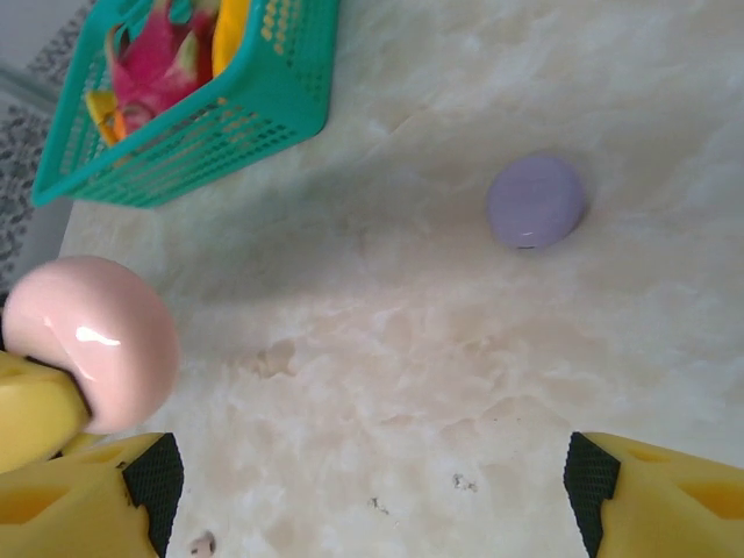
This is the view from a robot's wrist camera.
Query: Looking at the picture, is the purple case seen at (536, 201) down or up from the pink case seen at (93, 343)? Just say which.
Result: up
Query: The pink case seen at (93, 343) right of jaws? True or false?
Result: False.
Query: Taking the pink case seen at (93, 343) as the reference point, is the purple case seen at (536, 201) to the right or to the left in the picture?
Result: right
